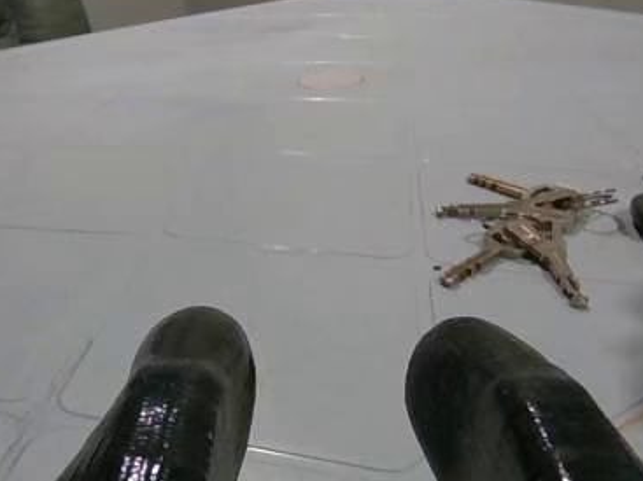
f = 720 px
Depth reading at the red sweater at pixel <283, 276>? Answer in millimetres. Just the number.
Not visible
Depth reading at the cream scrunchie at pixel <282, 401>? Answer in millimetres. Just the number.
Can't see any cream scrunchie
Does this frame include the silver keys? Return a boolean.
True
